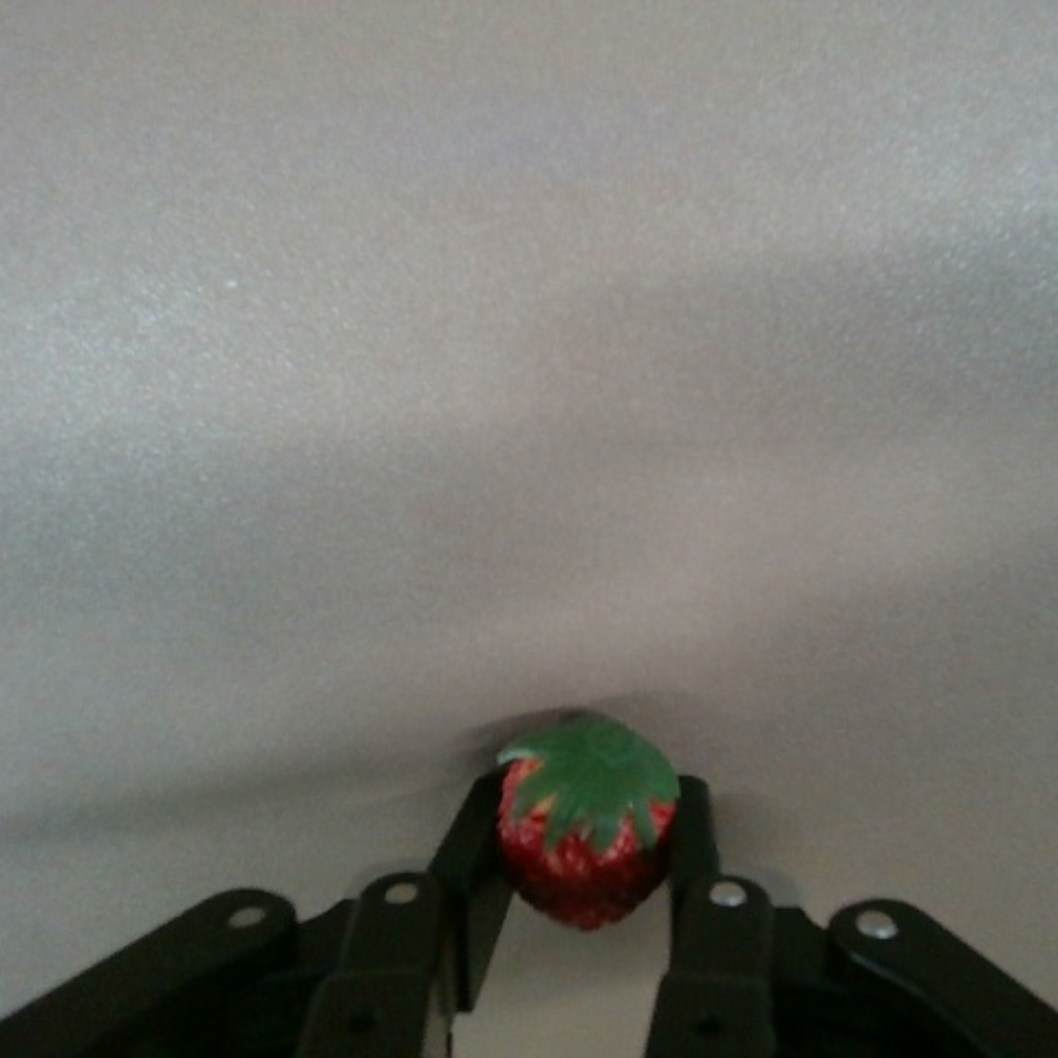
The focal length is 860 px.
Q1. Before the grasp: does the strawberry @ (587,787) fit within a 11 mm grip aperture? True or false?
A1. False.

